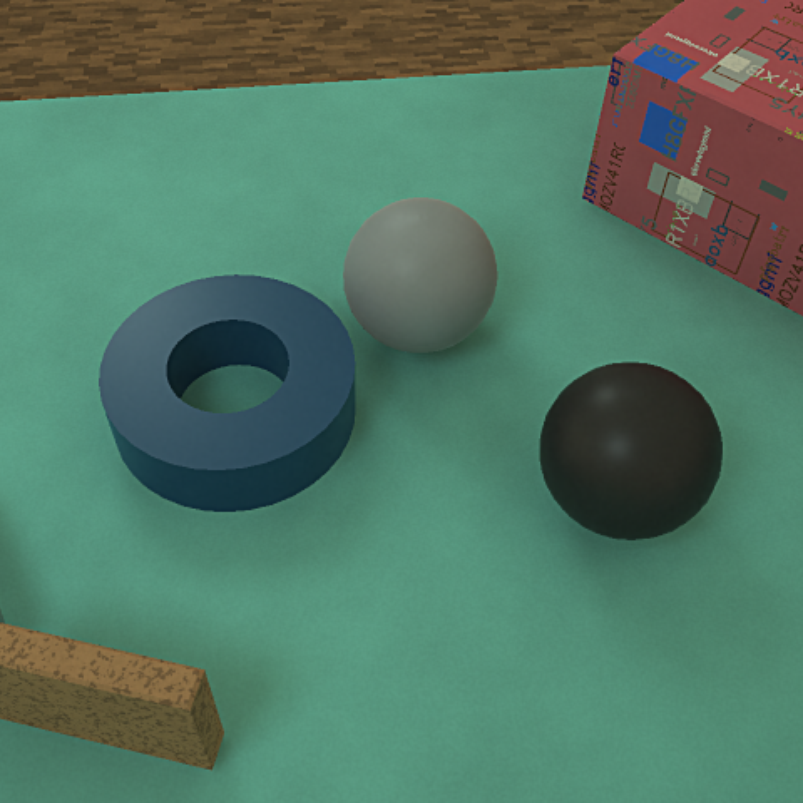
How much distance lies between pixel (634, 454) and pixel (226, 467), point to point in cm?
10
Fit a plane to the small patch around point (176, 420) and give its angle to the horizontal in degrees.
0
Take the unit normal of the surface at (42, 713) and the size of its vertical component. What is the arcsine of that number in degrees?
0
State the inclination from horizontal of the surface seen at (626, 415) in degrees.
21
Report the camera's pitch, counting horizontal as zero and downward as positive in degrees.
52
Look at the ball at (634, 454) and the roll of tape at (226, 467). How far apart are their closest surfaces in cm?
5
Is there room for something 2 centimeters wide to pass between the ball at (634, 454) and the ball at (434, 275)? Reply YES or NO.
YES
